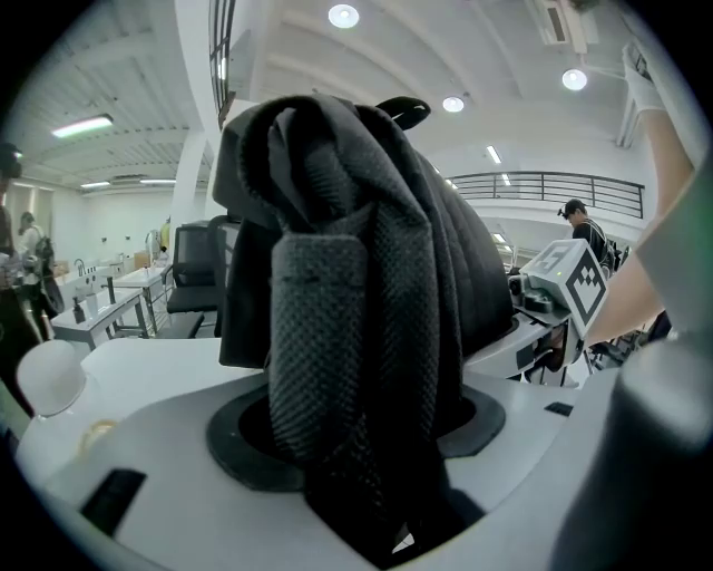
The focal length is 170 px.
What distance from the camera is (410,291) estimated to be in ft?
0.26

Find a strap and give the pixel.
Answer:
[358,335]

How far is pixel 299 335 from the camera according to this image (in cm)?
6.7

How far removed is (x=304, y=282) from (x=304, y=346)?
0.087ft

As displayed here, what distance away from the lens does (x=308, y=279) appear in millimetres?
68

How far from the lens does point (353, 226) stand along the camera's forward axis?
0.08m

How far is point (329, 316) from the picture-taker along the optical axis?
68mm

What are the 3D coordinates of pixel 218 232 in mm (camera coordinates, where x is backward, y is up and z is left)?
(-604, 232, 613)

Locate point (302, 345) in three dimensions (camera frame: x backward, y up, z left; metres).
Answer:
(-0.066, -0.025, 0.023)

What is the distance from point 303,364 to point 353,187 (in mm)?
95

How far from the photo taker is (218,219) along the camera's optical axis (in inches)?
23.53

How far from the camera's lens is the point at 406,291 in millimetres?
78

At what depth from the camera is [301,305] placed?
0.07m
